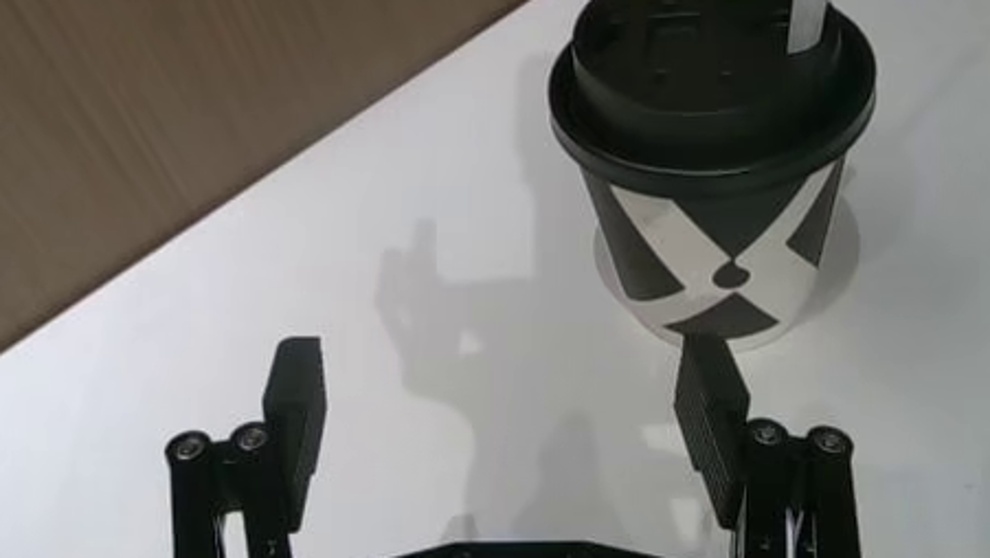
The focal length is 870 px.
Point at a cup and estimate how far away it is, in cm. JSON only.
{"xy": [707, 137], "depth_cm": 22.0}
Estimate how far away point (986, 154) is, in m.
0.322
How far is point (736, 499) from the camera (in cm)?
15.1
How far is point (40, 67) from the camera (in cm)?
33.1
